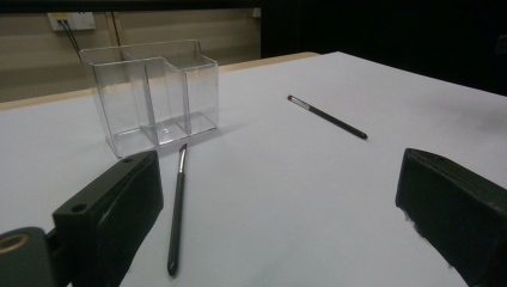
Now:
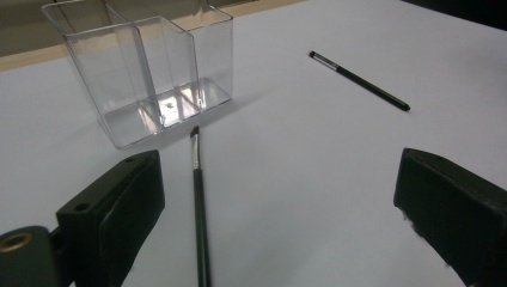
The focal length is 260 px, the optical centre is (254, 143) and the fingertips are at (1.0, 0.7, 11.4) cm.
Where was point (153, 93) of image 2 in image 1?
[152, 118]
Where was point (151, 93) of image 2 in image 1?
[151, 120]
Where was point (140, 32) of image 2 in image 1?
[147, 74]
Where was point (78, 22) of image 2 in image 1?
[102, 59]
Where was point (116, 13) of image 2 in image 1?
[130, 55]
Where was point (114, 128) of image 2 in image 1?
[118, 144]
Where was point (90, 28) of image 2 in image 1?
[110, 62]
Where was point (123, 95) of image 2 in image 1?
[130, 121]
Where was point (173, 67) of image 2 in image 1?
[172, 103]
